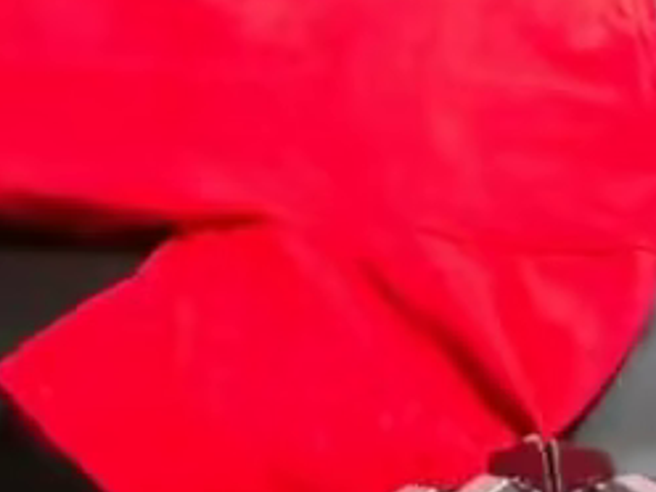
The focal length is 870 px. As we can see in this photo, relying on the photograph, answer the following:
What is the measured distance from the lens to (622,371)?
24.0 cm

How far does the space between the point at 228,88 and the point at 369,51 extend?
0.191 ft

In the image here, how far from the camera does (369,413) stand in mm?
255

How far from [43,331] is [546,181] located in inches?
6.39

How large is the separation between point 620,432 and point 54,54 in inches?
11.09

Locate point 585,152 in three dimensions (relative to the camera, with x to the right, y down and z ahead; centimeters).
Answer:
(9.3, -3.4, 30.3)

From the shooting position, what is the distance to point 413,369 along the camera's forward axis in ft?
0.806

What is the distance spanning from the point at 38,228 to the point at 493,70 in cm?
17.6

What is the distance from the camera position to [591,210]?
281mm

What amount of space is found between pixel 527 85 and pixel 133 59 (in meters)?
0.162

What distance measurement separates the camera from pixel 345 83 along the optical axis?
34.8cm

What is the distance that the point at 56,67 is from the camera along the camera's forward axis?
0.383m

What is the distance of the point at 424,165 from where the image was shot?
0.304 m

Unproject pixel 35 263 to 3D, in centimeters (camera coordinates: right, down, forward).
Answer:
(-9.4, 0.6, 31.3)

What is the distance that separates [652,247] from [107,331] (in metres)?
0.165

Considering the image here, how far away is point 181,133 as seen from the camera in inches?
13.23

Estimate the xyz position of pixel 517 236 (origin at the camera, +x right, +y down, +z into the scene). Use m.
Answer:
(0.061, -0.003, 0.275)

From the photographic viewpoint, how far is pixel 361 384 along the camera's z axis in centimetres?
24.8
